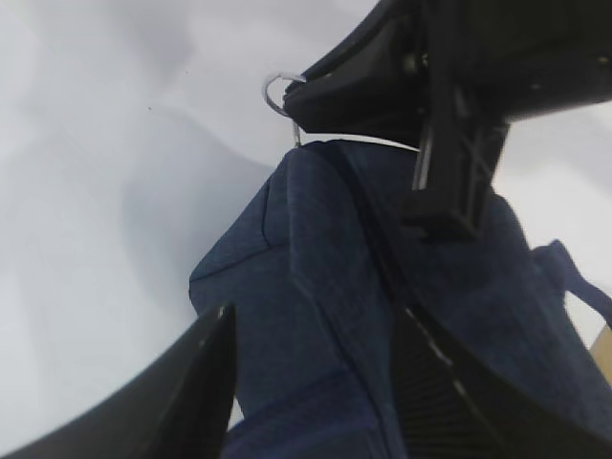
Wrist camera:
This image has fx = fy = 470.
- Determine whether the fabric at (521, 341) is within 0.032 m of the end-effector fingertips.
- no
